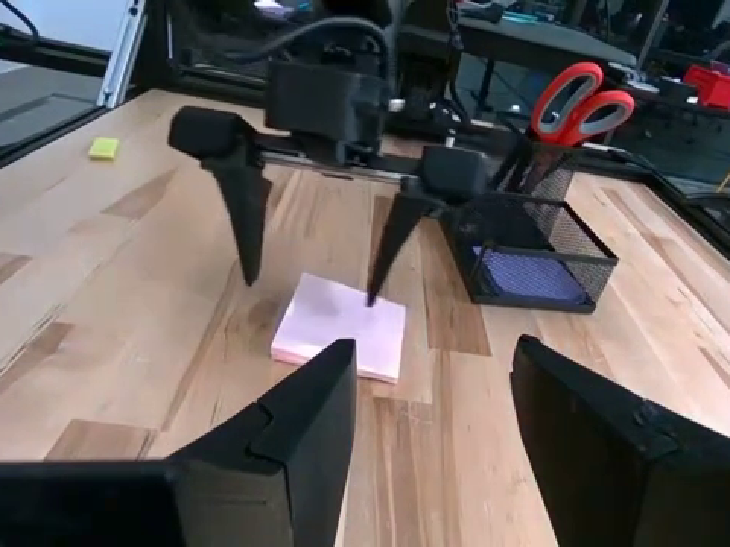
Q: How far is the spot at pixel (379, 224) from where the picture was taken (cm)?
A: 46.2 centimetres.
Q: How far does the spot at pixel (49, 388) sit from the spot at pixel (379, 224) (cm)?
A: 29.0 centimetres or so.
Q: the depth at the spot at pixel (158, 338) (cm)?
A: It's 29.2 centimetres away.
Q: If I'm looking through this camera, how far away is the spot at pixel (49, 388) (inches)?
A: About 9.9 inches from the camera.
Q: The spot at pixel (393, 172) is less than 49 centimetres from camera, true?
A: Yes.
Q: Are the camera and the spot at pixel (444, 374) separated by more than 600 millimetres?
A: No.
